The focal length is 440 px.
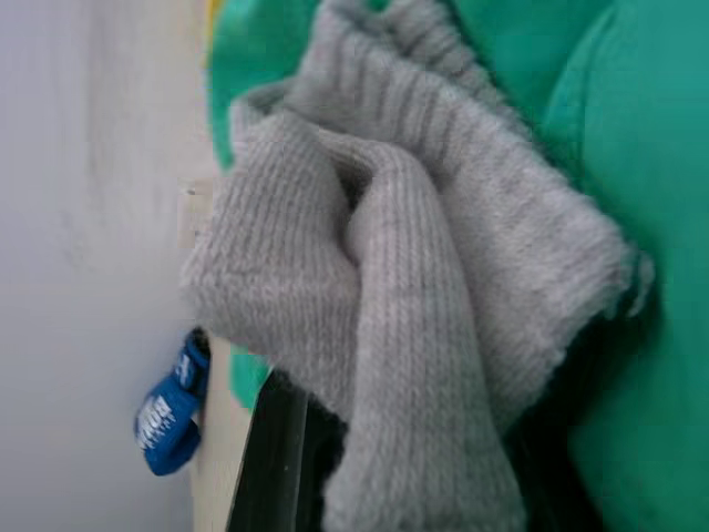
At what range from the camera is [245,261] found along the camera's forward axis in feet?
0.186

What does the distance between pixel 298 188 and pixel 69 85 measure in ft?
2.156

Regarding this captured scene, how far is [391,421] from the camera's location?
0.068 m

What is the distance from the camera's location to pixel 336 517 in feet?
0.220

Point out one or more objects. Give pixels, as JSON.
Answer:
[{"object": "grey knit", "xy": [411, 288]}]

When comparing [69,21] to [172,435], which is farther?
[172,435]

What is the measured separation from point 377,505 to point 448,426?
0.016 m

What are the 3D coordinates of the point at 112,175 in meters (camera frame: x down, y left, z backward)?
(-0.128, 0.361, -0.639)

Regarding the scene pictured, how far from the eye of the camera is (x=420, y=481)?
6.7cm

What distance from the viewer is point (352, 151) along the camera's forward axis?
68 mm

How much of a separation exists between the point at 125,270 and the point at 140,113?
0.857ft

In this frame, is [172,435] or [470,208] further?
[172,435]

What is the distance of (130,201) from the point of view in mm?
666

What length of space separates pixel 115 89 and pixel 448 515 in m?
0.675

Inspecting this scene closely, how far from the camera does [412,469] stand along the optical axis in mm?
67

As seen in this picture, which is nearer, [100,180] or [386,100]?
[386,100]

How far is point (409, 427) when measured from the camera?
0.068 meters

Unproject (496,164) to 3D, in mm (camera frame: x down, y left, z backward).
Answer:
(-15, -21, -65)
